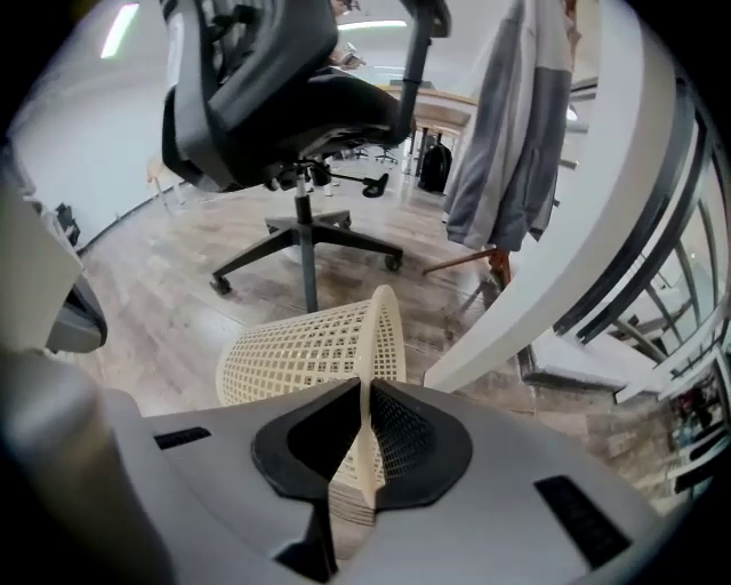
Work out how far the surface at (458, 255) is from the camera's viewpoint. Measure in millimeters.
The surface at (458, 255) sits about 821mm away.
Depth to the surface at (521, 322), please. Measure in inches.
Around 5.6in.
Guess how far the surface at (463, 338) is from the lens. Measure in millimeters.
It's 252mm away.
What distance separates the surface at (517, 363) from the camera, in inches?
Approximately 16.6in.
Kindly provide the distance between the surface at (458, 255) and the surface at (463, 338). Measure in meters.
About 0.704m, straight-line.
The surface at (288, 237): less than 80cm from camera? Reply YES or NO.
YES
